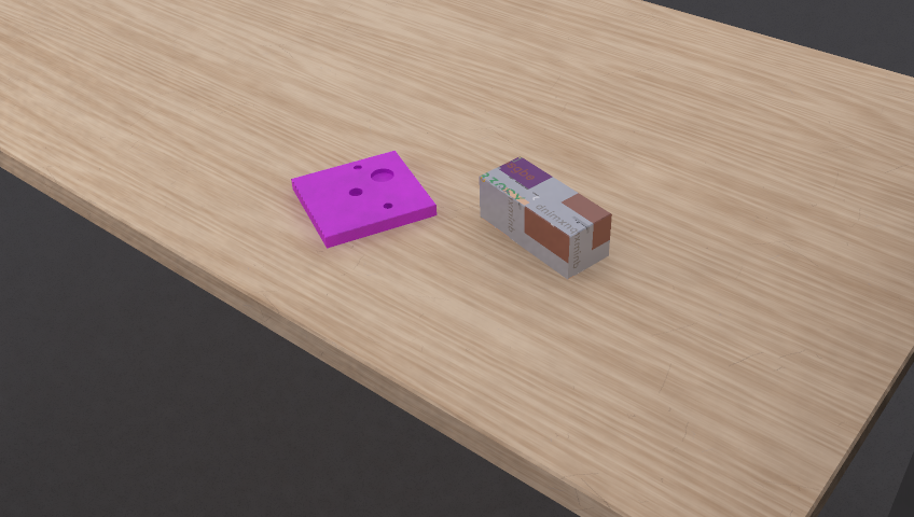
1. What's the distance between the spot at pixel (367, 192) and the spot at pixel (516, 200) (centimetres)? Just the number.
15.1
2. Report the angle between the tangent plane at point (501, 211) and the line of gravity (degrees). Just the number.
0
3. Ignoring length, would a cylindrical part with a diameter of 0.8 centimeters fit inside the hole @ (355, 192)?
yes
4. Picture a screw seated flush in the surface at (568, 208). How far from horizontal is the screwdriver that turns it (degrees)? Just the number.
90
